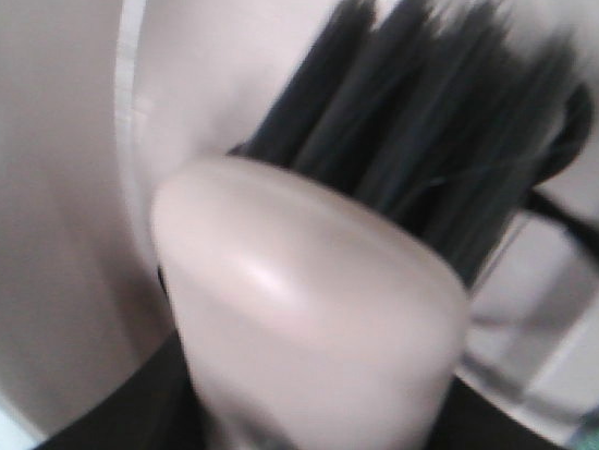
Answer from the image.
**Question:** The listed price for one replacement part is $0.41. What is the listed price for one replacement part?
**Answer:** The listed price is $0.41.

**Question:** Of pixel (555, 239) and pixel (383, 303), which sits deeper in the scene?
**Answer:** pixel (555, 239)

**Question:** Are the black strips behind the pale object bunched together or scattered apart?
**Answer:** The black strips are bunched together side by side.

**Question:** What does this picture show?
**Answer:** A blurry close-up shows a smooth, pale pinkish object in front of several long black strips, with a pale surface behind them.

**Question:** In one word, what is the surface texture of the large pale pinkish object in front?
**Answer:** Smooth

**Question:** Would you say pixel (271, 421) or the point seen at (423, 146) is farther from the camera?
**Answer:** point seen at (423, 146)

